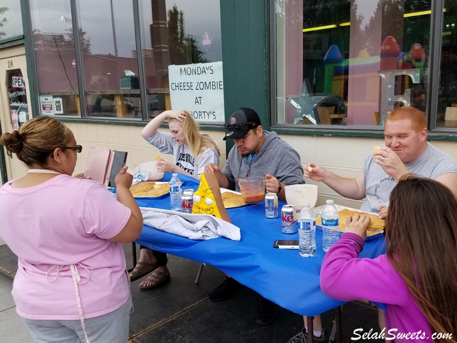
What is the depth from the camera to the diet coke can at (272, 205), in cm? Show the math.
Edge pixels: (270, 193), (271, 218)
Actual span across the line of sight: about 15.4 cm
Span in the image = sqrt((271 - 270)^2 + (218 - 193)^2) = 25 px
Focal length: about 400 px
Distance = focal length * actual span / span in the image = 400 * 15.4 / 25 = 246.4 cm
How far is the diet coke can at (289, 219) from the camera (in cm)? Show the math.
Edge pixels: (288, 204), (289, 234)
Actual span across the line of sight: about 15.7 cm
Span in the image = sqrt((289 - 288)^2 + (234 - 204)^2) = 30 px
Distance = focal length * actual span / span in the image = 400 * 15.7 / 30 = 209.3 cm
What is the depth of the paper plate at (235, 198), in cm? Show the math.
Edge pixels: (223, 203), (246, 204)
Actual span across the line of sight: about 17.0 cm
Span in the image = sqrt((246 - 223)^2 + (204 - 203)^2) = 23 px
Distance = focal length * actual span / span in the image = 400 * 17.0 / 23 = 295.7 cm
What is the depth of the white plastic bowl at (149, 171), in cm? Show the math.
Edge pixels: (136, 173), (163, 173)
Actual span across the line of sight: about 24.3 cm
Span in the image = 163 - 136 = 27 px
Distance = focal length * actual span / span in the image = 400 * 24.3 / 27 = 360.0 cm
